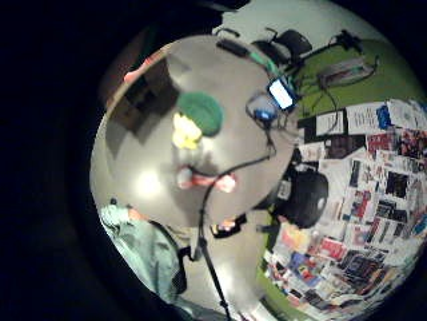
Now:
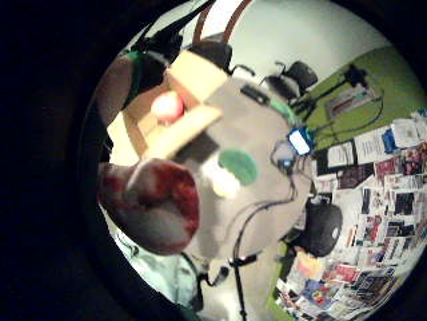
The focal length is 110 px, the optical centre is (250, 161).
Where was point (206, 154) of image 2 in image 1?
[168, 105]
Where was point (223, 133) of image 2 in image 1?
[191, 81]
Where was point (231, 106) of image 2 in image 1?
[203, 57]
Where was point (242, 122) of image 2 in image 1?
[213, 71]
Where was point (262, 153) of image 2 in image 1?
[235, 103]
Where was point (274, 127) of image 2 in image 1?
[252, 79]
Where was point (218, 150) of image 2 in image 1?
[180, 97]
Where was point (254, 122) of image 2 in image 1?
[227, 71]
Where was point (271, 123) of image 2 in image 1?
[248, 74]
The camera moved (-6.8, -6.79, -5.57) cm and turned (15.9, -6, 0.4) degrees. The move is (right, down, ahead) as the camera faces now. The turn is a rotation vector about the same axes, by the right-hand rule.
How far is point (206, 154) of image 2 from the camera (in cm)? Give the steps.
Same point in image 1: (168, 105)
Lens distortion: too large to triangulate
Depth by eye ≈ 35.4 cm
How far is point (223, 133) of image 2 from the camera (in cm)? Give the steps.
Same point in image 1: (191, 81)
Lens distortion: too large to triangulate
Depth by eye ≈ 39.8 cm
